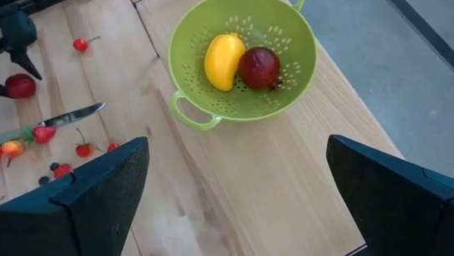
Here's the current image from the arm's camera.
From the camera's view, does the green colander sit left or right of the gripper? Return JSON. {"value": "left"}
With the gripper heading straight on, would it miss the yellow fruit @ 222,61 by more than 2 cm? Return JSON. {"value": false}
